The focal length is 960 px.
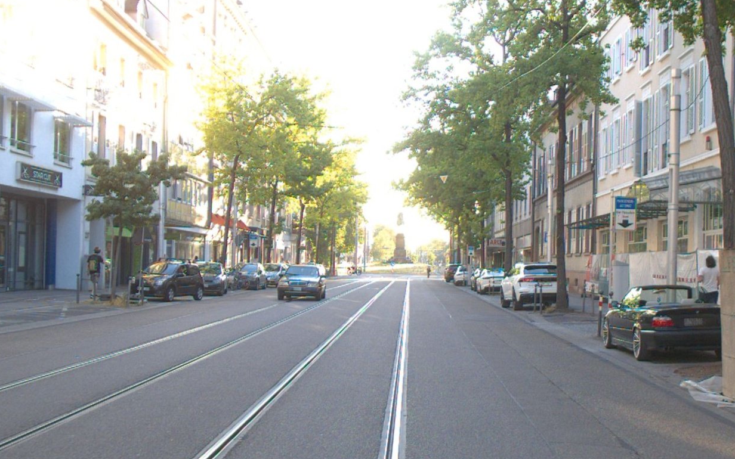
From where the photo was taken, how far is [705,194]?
100 feet

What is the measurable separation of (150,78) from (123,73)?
160 inches

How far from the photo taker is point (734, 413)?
10.3 metres

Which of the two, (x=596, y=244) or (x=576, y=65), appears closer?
(x=576, y=65)

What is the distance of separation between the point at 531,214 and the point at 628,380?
200 ft

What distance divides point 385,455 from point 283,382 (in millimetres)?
4452

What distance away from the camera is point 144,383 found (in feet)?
38.4

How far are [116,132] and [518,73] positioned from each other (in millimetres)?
21488

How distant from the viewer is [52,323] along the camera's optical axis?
2323cm

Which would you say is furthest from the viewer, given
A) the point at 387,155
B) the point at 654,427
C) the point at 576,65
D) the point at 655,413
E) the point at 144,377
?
the point at 387,155

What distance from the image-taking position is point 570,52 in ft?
97.9

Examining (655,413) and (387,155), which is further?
(387,155)

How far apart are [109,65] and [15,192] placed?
9.18 meters

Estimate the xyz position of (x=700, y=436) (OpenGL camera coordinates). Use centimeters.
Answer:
(311, -184, -880)

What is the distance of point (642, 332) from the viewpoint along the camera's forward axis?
669 inches

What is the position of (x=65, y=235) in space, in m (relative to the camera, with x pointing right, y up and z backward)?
(-12.50, -0.27, -40.71)

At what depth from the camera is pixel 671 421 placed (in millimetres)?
9603

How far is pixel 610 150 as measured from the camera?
45.2m

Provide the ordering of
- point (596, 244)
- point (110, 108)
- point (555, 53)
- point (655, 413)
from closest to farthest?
point (655, 413), point (555, 53), point (110, 108), point (596, 244)

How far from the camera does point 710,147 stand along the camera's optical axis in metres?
29.8

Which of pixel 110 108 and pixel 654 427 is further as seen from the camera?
pixel 110 108

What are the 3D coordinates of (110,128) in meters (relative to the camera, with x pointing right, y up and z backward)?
(-11.53, 4.31, -44.09)

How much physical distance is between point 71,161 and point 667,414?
3340cm
